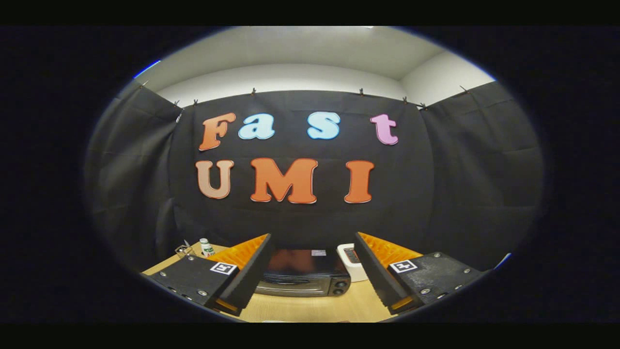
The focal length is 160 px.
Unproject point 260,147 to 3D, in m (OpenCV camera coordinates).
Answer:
(-0.325, -0.236, 0.921)

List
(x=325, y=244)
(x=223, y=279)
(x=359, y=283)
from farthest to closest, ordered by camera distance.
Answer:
(x=325, y=244)
(x=359, y=283)
(x=223, y=279)

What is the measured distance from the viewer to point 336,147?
0.923 m

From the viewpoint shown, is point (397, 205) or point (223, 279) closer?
point (223, 279)

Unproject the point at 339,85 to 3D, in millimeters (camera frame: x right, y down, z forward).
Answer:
(271, -1138, 1336)

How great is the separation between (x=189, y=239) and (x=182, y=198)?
39.9 cm

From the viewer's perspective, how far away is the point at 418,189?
929 millimetres

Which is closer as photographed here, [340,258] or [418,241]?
[340,258]

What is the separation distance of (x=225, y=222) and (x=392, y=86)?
228.6 cm

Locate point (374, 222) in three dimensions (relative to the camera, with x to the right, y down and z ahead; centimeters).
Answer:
(38.1, 29.7, 91.5)

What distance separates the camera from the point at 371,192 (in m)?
0.918

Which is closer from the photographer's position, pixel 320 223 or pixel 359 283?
pixel 359 283

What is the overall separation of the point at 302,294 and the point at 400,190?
2.897 feet

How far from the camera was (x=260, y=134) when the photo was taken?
92.3cm

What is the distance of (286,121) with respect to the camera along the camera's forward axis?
0.925 m

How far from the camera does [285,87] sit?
1299 millimetres

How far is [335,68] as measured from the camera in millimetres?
1343

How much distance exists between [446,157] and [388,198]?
1.931 feet

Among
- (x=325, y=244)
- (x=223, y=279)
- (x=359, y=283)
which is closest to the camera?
(x=223, y=279)

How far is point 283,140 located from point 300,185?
1.083 feet

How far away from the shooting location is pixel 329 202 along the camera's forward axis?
91.8 centimetres

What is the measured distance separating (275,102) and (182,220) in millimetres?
1277

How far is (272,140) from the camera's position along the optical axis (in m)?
0.922
